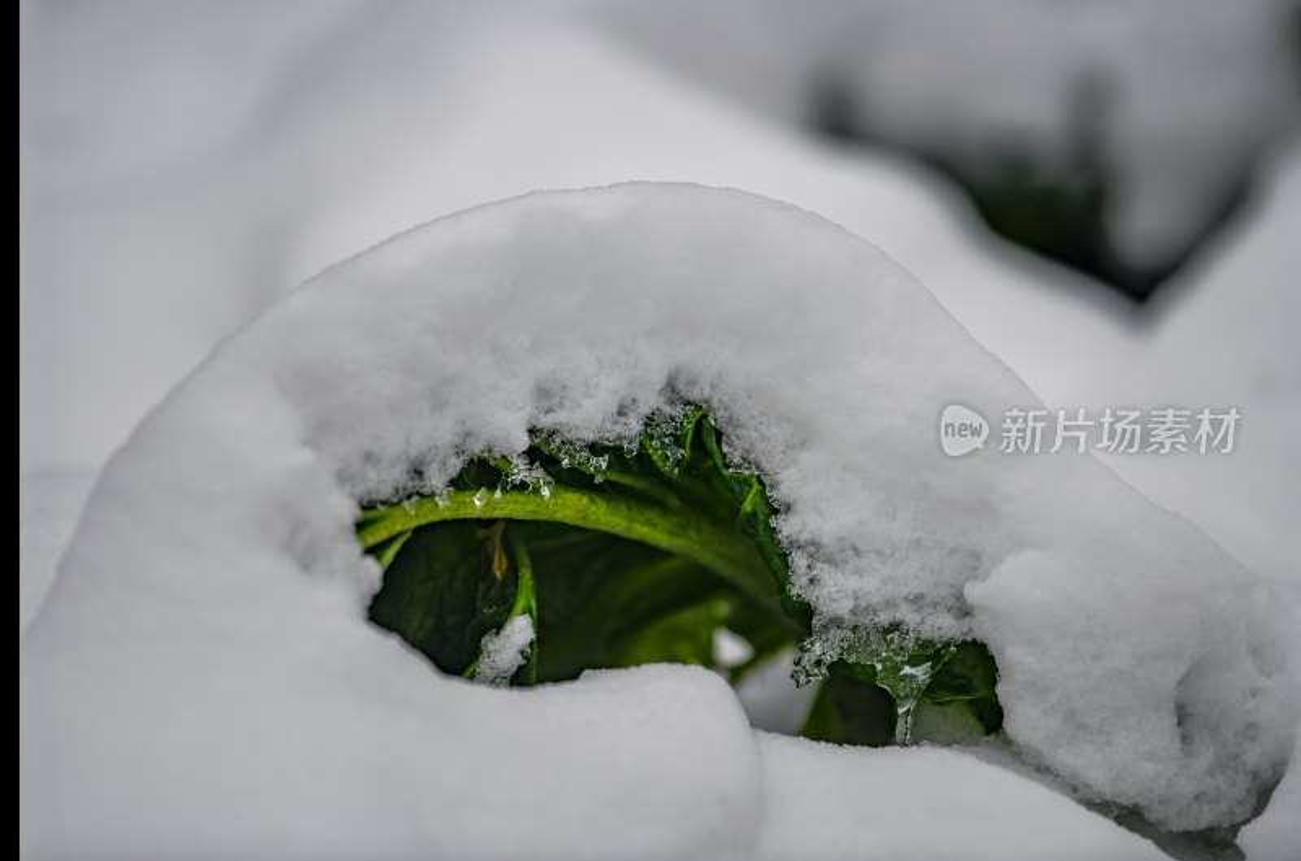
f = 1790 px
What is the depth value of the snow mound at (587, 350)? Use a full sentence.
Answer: The snow mound at (587, 350) appears at a camera distance of 36.2 centimetres.
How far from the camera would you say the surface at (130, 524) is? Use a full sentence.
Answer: The range from the camera to the surface at (130, 524) is 32.7 centimetres.
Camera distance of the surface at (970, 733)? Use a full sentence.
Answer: Measured from the camera, the surface at (970, 733) is 37.4 centimetres away.
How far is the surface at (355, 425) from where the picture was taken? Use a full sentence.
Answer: As far as I can tell, the surface at (355, 425) is 34.3 centimetres from the camera.
